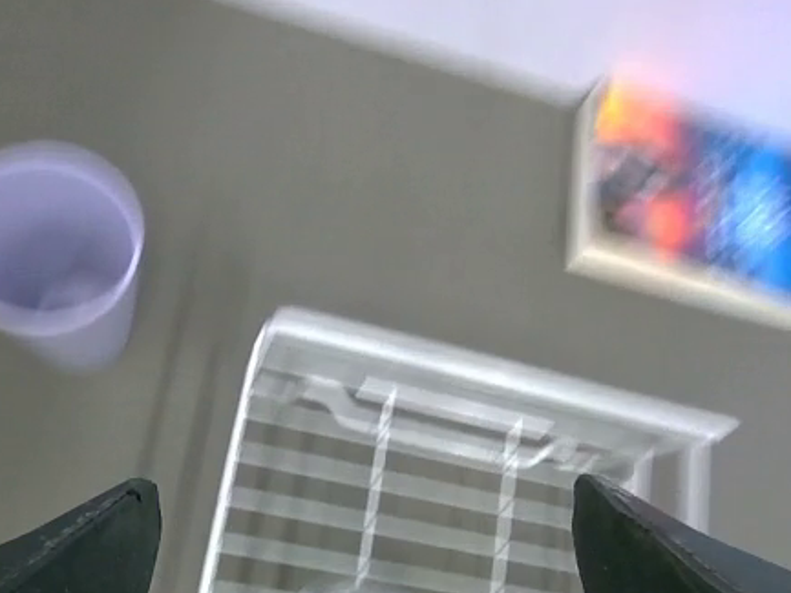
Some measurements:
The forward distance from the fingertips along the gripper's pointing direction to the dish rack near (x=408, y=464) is eight inches.
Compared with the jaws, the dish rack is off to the right.
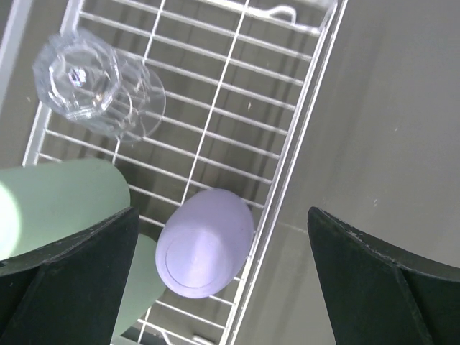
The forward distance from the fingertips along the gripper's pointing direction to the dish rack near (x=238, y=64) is nine inches.
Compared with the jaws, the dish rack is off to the right.
